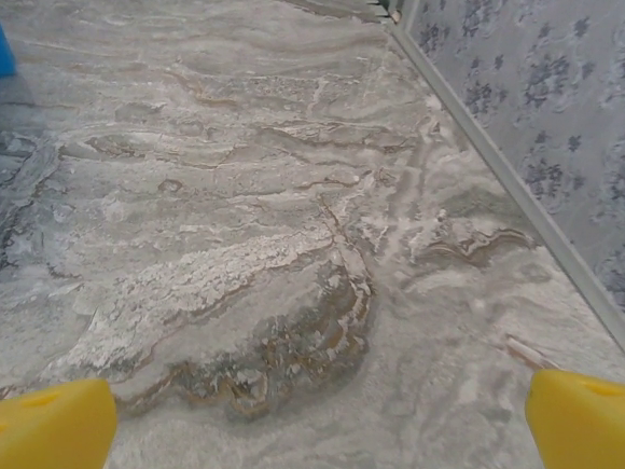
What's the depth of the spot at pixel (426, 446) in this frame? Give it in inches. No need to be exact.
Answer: Approximately 8 in
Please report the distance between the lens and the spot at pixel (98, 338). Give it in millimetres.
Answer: Approximately 204 mm
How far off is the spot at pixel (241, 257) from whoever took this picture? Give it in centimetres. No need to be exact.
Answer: Approximately 24 cm
